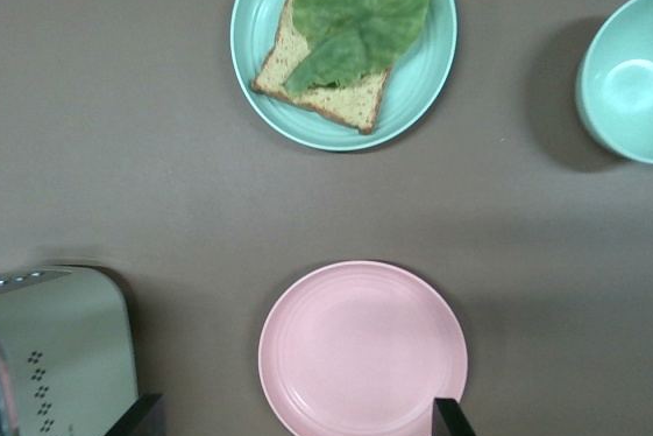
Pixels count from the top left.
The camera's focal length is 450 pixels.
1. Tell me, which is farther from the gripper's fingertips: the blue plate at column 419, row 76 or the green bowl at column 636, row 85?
the green bowl
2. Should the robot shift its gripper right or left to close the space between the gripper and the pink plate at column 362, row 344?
right
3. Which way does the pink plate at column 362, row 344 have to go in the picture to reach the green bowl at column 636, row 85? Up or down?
up
